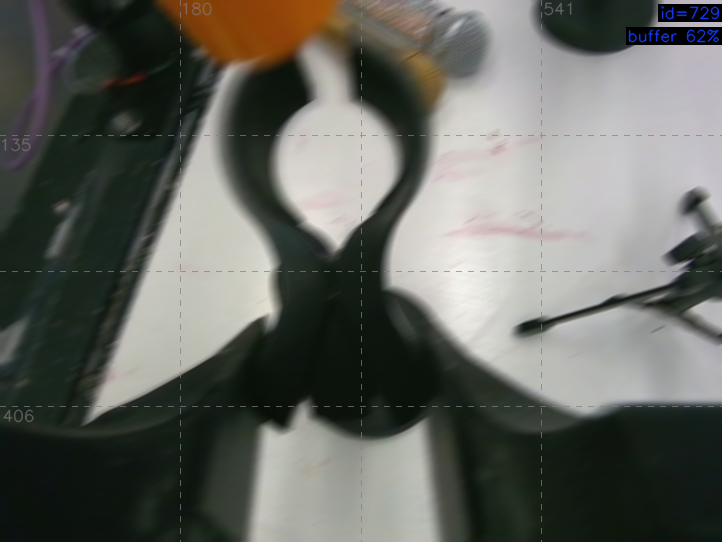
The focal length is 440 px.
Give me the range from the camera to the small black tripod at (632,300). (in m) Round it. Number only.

0.28

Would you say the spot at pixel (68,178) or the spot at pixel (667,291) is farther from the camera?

spot at pixel (68,178)

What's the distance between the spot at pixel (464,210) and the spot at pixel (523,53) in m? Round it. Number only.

0.18

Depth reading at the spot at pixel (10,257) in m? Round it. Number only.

0.40

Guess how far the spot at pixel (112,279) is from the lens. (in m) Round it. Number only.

0.38

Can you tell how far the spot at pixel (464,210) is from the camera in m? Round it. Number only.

0.37

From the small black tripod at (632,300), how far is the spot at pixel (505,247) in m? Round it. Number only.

0.10

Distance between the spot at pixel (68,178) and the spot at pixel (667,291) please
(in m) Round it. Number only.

0.50

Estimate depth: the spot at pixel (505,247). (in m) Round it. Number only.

0.35

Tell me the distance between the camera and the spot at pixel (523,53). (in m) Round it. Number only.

0.42

